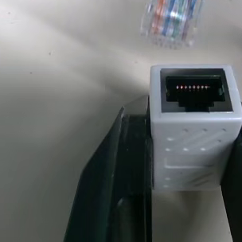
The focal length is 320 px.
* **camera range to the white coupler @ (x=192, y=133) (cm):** 7
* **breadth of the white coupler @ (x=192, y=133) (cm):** 2
